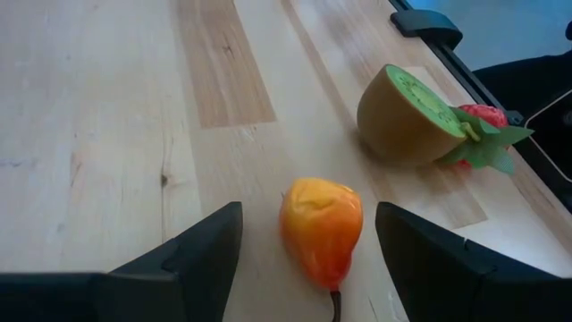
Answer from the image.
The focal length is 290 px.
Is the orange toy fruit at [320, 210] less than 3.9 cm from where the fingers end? Yes
